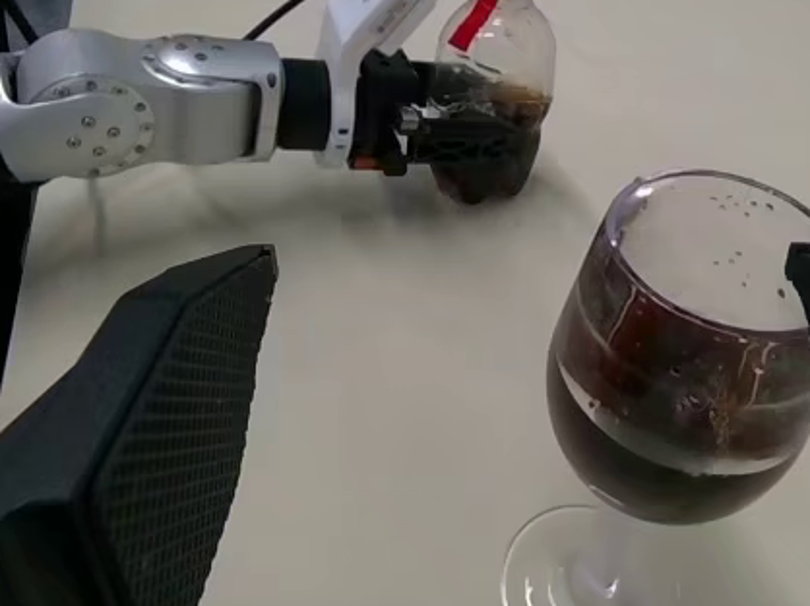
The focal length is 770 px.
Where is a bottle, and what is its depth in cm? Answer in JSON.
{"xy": [497, 45], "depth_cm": 39.4}
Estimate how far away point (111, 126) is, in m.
0.33
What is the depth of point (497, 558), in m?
0.29
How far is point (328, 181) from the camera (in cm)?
46.8
